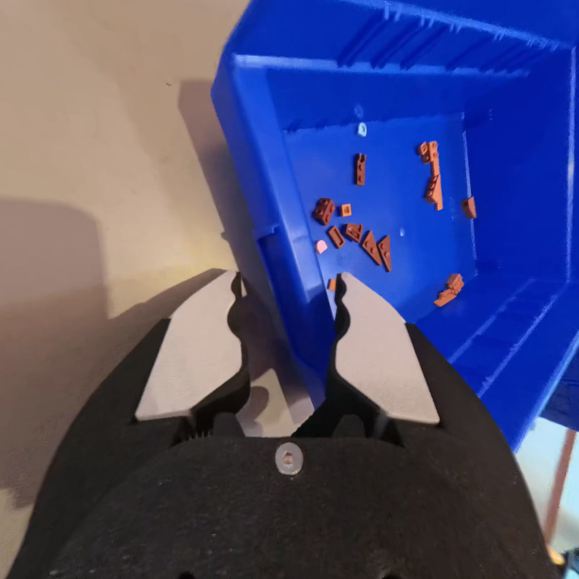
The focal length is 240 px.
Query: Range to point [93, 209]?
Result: roughly 11 cm
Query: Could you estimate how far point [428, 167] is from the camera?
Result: roughly 23 cm
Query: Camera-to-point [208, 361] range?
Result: roughly 7 cm
